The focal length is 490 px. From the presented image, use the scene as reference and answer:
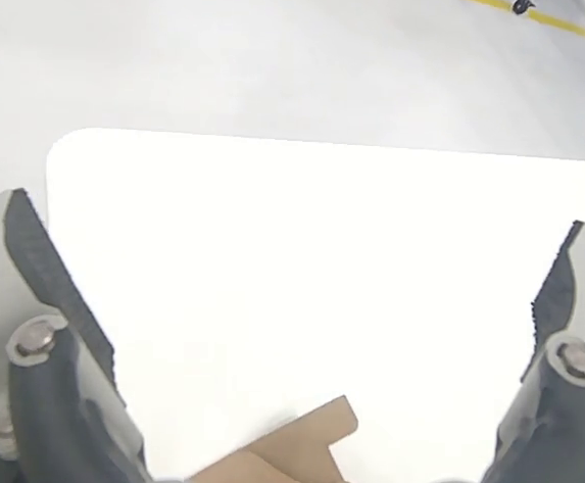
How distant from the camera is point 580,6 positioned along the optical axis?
2.983 metres

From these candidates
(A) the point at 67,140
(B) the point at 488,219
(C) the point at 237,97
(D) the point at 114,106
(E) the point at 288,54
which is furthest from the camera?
(E) the point at 288,54

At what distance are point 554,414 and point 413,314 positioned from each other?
0.269 m

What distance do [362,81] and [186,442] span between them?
1.447m

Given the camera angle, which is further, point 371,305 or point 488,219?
point 488,219

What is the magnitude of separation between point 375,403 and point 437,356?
0.065 meters

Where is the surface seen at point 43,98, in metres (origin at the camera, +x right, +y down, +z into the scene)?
(-0.518, -0.296, 1.009)

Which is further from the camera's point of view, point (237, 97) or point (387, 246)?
point (237, 97)

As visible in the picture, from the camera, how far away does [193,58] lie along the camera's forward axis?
1249mm

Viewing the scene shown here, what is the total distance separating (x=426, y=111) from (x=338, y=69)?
0.336 m

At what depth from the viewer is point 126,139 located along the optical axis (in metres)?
0.303

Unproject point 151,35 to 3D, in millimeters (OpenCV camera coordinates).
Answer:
(-361, -526, 1223)

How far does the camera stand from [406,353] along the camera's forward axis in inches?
12.75

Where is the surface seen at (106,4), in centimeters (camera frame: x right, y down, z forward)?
(-47.2, -59.9, 120.7)

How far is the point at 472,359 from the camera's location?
34.7 cm

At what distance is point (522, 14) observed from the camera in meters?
2.442

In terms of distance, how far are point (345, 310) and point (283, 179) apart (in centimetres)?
10.1

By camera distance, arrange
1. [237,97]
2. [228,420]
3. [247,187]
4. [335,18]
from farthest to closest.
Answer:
[335,18]
[237,97]
[247,187]
[228,420]

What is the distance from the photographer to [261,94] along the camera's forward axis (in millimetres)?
1295

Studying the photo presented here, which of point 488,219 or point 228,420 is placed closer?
point 228,420

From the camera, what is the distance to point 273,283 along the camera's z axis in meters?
0.303

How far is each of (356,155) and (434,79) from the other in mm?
1510

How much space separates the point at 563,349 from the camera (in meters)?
0.089
